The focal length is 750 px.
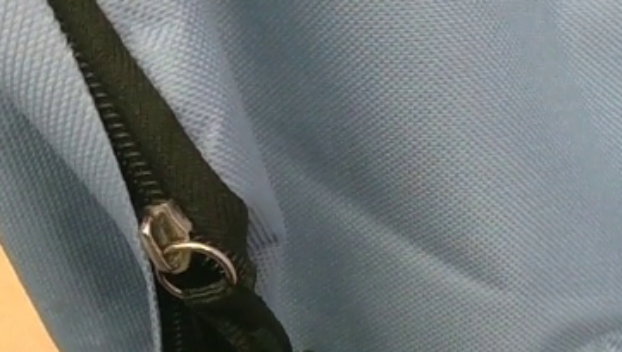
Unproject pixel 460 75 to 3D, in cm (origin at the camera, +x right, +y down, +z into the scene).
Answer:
(3.5, -2.4, 17.7)

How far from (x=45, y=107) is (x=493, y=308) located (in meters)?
0.121

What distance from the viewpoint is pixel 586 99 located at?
0.190 metres

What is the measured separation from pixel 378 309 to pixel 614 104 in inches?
3.12

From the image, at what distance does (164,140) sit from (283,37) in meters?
0.060

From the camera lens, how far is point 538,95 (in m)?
0.185

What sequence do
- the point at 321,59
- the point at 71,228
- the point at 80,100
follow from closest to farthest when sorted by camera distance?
the point at 80,100 → the point at 71,228 → the point at 321,59

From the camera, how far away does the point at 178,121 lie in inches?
5.15

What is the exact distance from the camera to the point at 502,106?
0.181 meters

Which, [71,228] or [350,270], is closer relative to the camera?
[71,228]

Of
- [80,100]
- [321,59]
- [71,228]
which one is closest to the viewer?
[80,100]

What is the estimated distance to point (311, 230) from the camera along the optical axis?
7.37 inches

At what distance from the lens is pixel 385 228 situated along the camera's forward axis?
0.615ft

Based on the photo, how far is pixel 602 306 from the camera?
19.7 cm

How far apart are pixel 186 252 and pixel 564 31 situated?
0.114m

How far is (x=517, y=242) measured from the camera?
0.613 feet

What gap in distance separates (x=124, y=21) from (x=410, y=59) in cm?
7.2

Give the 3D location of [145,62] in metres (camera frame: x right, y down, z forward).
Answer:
(-0.029, -0.020, 0.129)

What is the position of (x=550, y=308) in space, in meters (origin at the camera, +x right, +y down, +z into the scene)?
(0.061, 0.034, 0.192)

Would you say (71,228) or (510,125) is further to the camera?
(510,125)

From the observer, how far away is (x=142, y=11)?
12.9cm

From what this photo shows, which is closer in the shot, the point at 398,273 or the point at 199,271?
the point at 199,271

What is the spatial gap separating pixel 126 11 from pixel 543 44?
0.348 feet
